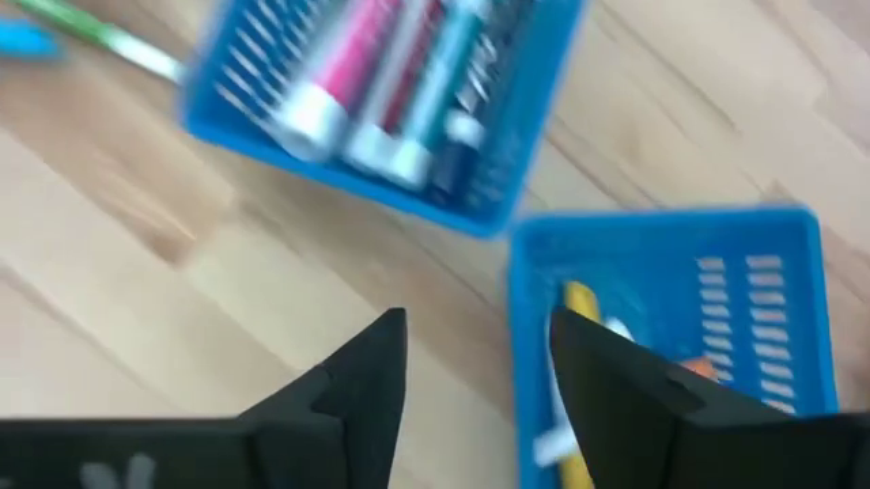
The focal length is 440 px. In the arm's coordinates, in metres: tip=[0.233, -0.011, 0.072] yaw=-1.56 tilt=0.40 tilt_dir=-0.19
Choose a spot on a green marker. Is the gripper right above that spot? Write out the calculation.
Green marker: at (101, 33)
Where the gripper would land: (443, 295)
Error right in the picture ≈ -0.148 m
Error up in the picture ≈ 0.113 m
Picture right, in the arm's axes = (cos(yaw), sin(yaw)) = (cos(-1.56), sin(-1.56)) = (0.011, -1.000)
Picture up, in the arm's axes = (-sin(yaw), cos(yaw)) = (1.000, 0.011)
Move = error right × picture right + error up × picture up = -0.148 × (0.011, -1.000) + 0.113 × (1.000, 0.011) = (0.111, 0.149) m
New position = tip + move = (0.233, -0.011) + (0.111, 0.149) = (0.344, 0.138) m
Length of the move = √(0.111² + 0.149²) = 0.186 m
Lined up (within 0.02 m)? 0.186 ≥ 0.02, so no
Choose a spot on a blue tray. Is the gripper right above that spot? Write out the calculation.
Blue tray: at (704, 276)
Where the gripper would land: (443, 295)
Error right in the picture ≈ 0.119 m
Error up in the picture ≈ 0.009 m
Picture right, in the arm's axes = (cos(yaw), sin(yaw)) = (cos(-1.56), sin(-1.56)) = (0.011, -1.000)
Picture up, in the arm's axes = (-sin(yaw), cos(yaw)) = (1.000, 0.011)
Move = error right × picture right + error up × picture up = 0.119 × (0.011, -1.000) + 0.009 × (1.000, 0.011) = (0.010, -0.119) m
New position = tip + move = (0.233, -0.011) + (0.010, -0.119) = (0.243, -0.130) m
Length of the move = √(0.010² + (-0.119)²) = 0.119 m
Lined up (within 0.02 m)? 0.119 ≥ 0.02, so no
